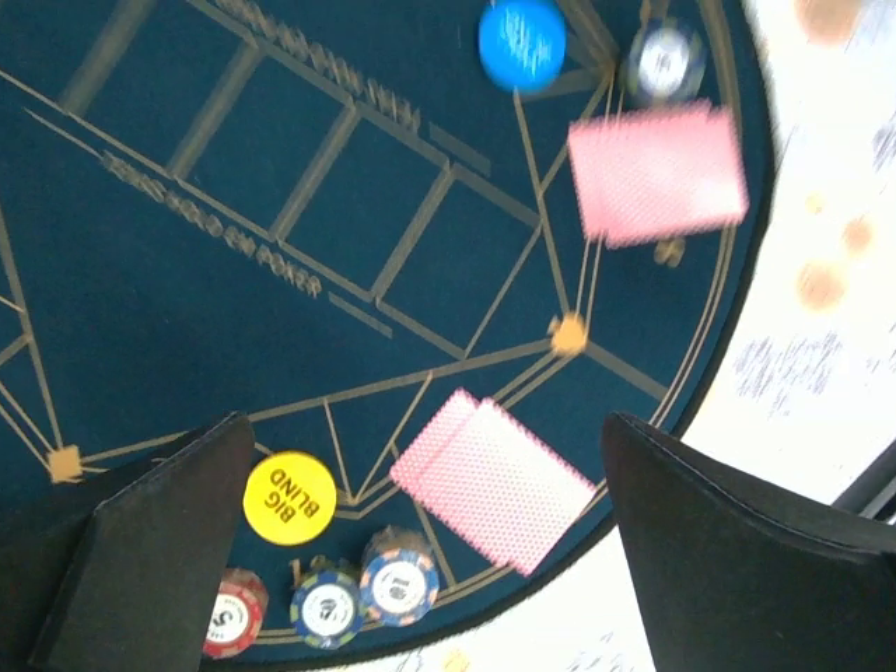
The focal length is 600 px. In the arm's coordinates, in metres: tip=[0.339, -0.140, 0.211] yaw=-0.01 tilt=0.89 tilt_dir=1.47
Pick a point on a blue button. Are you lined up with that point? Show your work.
Blue button: pixel (524, 31)
Spot straight below the gripper: (393, 378)
Gap right in the picture ≈ 0.072 m
Gap up in the picture ≈ 0.197 m
Picture right, in the arm's axes = (cos(yaw), sin(yaw)) = (cos(-0.01), sin(-0.01)) = (1.000, -0.010)
Picture up, in the arm's axes = (-sin(yaw), cos(yaw)) = (0.010, 1.000)
Move = gap right · picture right + gap up · picture up = 0.072 · (1.000, -0.010) + 0.197 · (0.010, 1.000) = (0.074, 0.196) m
New position = tip + move = (0.339, -0.140) + (0.074, 0.196) = (0.413, 0.056) m
Length of the move = √(0.074² + 0.196²) = 0.210 m
Lined up (within 0.02 m)? 0.210 ≥ 0.02, so no
